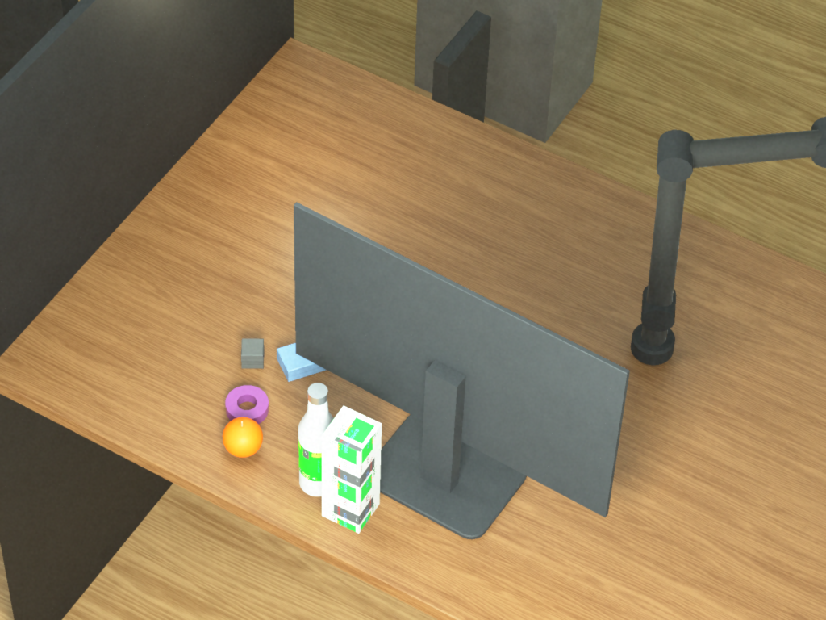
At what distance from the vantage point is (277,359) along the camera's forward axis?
399.9 cm

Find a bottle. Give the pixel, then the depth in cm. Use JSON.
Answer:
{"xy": [313, 439], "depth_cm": 372.3}

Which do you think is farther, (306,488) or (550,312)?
(550,312)

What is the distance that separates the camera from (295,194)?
13.907 ft

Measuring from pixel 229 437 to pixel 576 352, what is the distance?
2.185ft

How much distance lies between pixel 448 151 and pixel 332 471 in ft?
2.712

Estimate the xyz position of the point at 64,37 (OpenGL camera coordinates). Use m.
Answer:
(-0.532, 0.416, -3.740)

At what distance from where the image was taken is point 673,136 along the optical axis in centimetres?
367.3

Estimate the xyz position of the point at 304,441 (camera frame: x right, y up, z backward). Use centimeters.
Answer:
(-16.5, -20.1, -373.5)

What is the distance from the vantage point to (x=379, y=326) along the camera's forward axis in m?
3.682

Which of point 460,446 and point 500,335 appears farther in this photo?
point 460,446

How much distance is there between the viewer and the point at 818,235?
536.2 centimetres

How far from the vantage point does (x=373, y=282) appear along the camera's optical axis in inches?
142.28

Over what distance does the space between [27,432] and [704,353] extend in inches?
45.75

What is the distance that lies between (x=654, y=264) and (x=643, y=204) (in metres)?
0.407

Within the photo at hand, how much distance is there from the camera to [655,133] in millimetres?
5546

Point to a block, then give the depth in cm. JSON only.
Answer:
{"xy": [252, 353], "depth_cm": 396.6}

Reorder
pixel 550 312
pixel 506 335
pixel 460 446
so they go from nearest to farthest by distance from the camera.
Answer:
pixel 506 335
pixel 460 446
pixel 550 312

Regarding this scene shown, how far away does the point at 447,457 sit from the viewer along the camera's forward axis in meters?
3.766
